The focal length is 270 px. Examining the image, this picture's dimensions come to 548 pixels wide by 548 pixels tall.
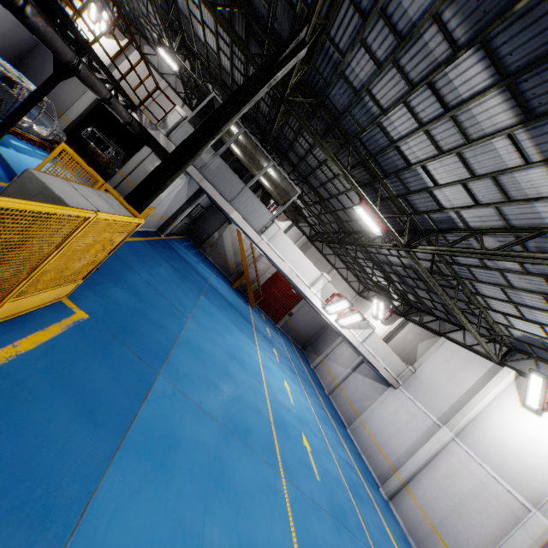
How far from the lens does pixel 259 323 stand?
821 inches

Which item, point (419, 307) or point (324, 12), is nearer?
point (324, 12)

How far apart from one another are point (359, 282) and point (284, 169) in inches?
556

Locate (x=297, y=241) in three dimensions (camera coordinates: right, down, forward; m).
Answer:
(2.26, -3.09, 26.34)

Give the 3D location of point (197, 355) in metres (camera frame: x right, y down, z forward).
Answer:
(-2.32, 2.47, 8.28)

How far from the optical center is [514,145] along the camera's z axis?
19.6 feet

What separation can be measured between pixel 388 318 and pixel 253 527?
1906cm

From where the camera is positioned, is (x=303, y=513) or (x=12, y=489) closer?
(x=12, y=489)

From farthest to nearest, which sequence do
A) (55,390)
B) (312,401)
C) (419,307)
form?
(419,307)
(312,401)
(55,390)

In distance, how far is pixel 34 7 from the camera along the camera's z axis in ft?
19.7

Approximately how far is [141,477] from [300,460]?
19.5 feet

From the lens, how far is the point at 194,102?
23391 mm

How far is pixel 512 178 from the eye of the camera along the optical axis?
6.69 metres

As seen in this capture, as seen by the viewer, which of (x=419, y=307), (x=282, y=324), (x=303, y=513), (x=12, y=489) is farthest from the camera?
(x=282, y=324)

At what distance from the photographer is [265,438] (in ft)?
25.2

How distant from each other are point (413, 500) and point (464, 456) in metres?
2.77

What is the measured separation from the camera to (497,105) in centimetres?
573

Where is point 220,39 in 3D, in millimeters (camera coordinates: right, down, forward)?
(-2495, -10917, 12773)

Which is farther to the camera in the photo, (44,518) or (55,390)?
(55,390)

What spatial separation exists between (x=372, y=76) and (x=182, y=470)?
33.6ft

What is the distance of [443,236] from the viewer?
10.7m

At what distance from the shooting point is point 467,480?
10.6m

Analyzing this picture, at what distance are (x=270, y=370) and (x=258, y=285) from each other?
13.0 meters
